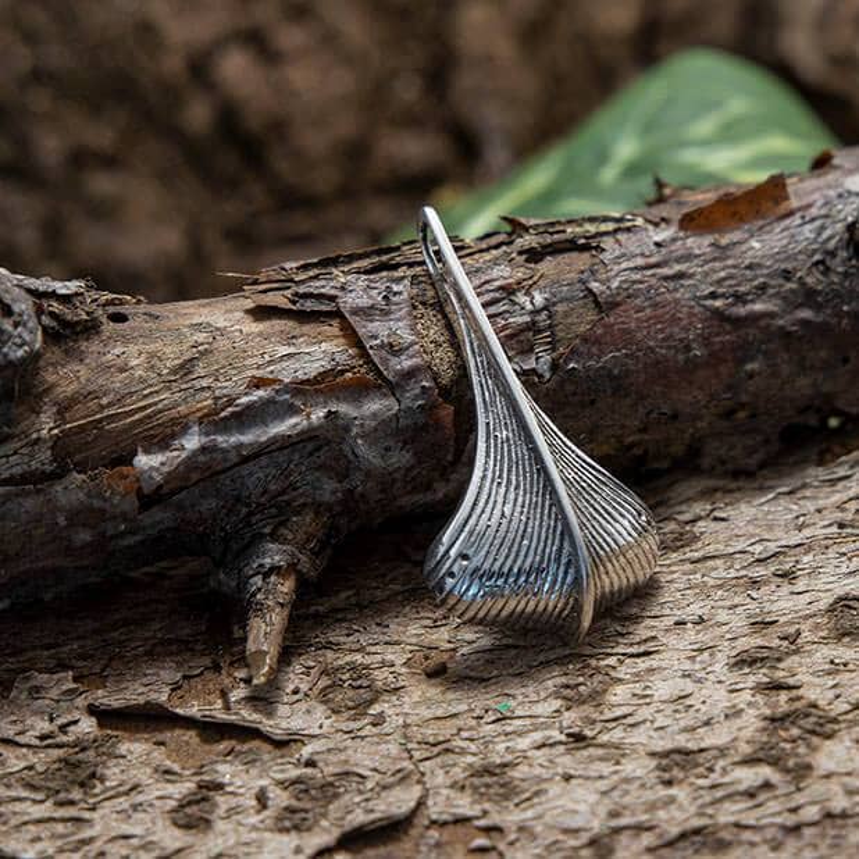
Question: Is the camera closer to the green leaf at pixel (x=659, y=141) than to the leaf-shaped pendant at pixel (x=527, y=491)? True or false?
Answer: False

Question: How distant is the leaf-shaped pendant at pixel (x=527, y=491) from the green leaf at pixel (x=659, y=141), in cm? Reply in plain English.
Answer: About 8.4 cm.

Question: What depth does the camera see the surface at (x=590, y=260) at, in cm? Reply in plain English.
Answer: 15.3 cm from the camera.

